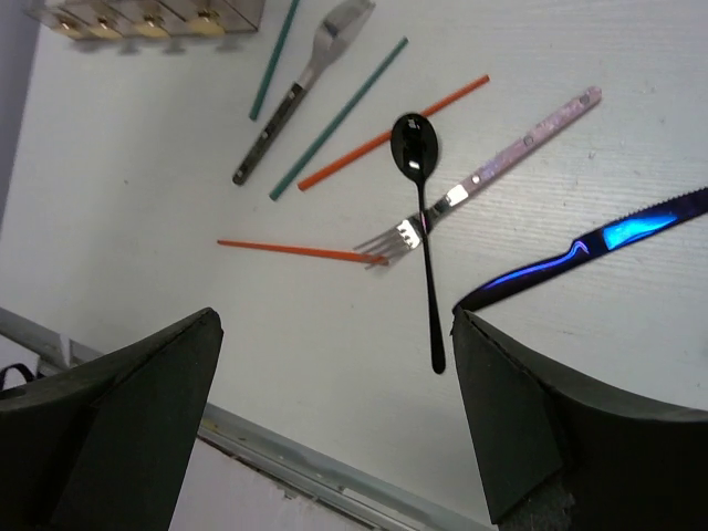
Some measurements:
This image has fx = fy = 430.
axial distance tip to the green chopstick at pixel (392, 55): 12.0 inches
required lateral move for the knife at pixel (667, 215): right
the green chopstick at pixel (392, 55) side relative to gripper (left/right): right
forward distance from fingertips along the gripper's axis to the black spoon: 8.6 inches
the fork left or right of hand: right
the black spoon lateral offset from the gripper axis: right 2.1 inches
left/right shift for the orange chopstick at pixel (384, 137): right 1.2 inches
the orange chopstick at pixel (384, 137) distance from lens: 14.8 inches
